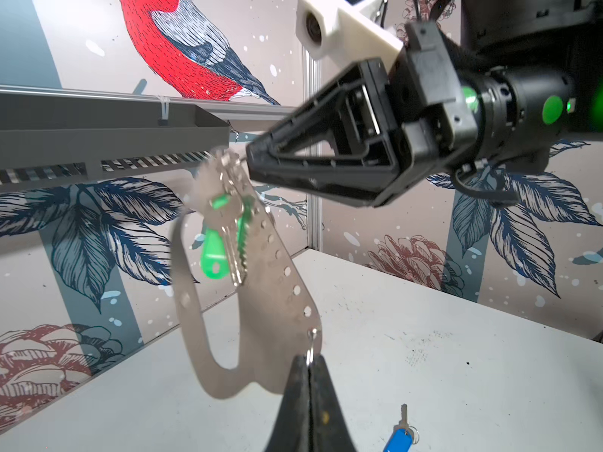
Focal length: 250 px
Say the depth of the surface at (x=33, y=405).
16.6 in
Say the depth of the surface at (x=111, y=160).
12.8 in
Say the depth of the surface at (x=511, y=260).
22.6 in
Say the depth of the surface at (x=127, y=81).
17.6 in
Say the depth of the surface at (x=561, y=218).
19.6 in
